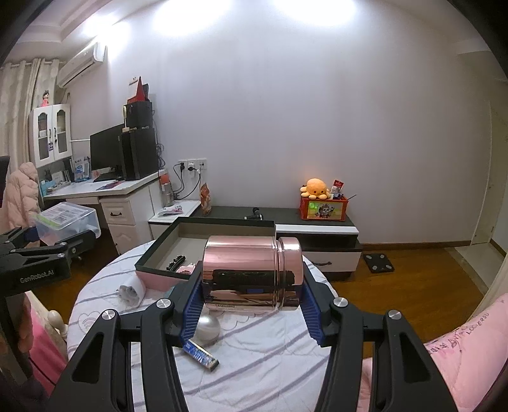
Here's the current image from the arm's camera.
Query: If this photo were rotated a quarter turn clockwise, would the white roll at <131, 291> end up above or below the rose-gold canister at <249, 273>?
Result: above
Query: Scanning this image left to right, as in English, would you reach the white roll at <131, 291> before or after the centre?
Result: before
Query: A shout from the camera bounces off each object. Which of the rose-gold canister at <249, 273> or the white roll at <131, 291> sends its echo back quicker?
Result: the rose-gold canister
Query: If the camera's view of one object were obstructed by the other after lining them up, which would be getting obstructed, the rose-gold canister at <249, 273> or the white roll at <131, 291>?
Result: the white roll
